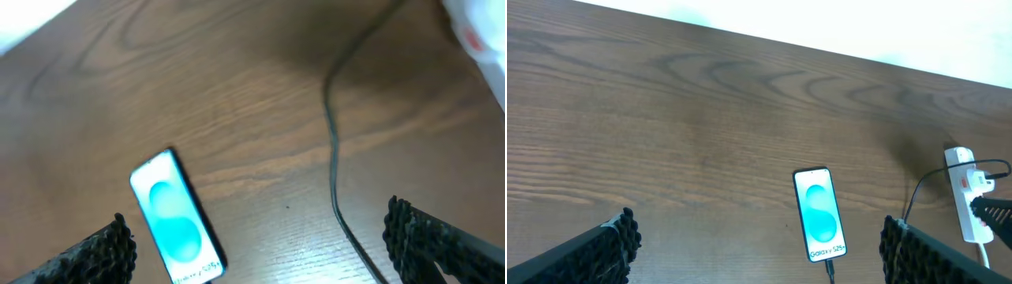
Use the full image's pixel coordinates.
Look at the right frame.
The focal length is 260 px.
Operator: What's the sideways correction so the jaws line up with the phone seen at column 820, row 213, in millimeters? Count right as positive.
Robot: 107
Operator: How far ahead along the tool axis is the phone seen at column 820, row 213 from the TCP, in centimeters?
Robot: 29.0
